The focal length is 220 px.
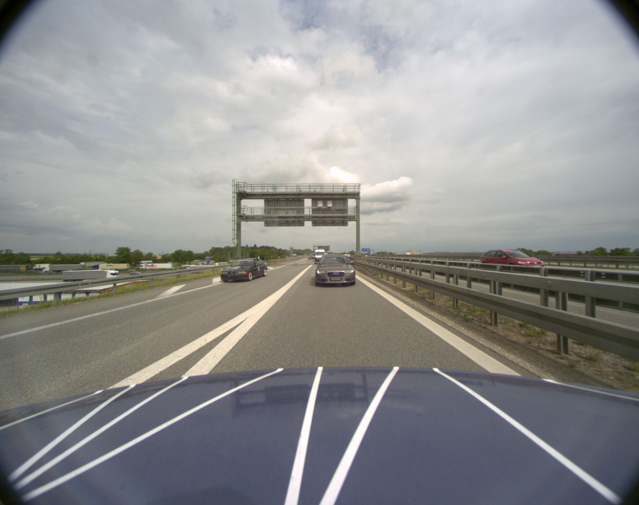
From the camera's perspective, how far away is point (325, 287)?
10.7m

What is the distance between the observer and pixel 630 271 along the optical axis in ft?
48.2

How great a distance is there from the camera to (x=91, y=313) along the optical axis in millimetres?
7256

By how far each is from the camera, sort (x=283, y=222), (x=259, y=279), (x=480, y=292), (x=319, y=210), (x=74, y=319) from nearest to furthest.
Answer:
(x=74, y=319), (x=480, y=292), (x=259, y=279), (x=319, y=210), (x=283, y=222)

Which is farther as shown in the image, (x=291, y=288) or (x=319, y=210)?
(x=319, y=210)

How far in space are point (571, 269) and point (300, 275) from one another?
19.6 meters

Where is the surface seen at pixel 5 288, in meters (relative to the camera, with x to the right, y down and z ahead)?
(-62.84, 6.72, 44.66)

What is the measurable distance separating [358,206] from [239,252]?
1571 cm

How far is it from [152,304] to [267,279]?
6882mm

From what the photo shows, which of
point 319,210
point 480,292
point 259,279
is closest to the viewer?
point 480,292

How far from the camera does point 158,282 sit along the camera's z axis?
1380cm

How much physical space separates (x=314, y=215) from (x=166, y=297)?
20819 millimetres

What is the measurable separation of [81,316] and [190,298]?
2988 millimetres

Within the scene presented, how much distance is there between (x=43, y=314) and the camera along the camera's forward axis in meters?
7.59

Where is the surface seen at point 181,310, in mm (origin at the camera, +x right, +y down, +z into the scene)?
(-4420, 1750, 7121)

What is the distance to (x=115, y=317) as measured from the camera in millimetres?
6579

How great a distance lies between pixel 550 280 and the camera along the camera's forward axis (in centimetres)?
494

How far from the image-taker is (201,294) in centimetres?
1006

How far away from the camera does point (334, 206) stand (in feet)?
92.2

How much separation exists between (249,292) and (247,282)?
3377 mm

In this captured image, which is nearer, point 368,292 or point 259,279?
point 368,292

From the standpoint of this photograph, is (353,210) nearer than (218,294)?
No

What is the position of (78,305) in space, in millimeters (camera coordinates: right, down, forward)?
(-9595, 1995, 8877)
